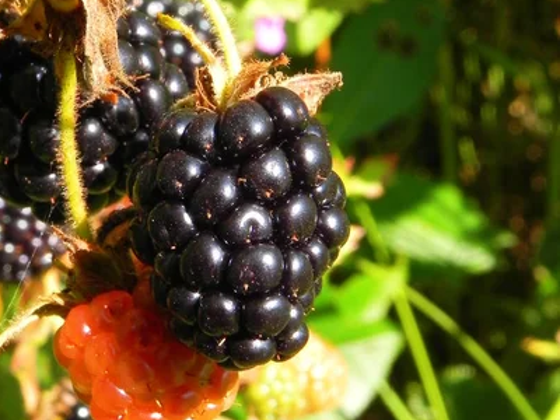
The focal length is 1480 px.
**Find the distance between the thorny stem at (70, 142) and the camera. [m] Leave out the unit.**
0.134

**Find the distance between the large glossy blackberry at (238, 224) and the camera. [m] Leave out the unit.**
0.126

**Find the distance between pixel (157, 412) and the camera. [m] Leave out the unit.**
0.134

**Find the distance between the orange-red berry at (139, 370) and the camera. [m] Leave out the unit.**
0.132

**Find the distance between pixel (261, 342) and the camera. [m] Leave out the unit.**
0.127

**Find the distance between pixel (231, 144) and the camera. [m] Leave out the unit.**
0.127

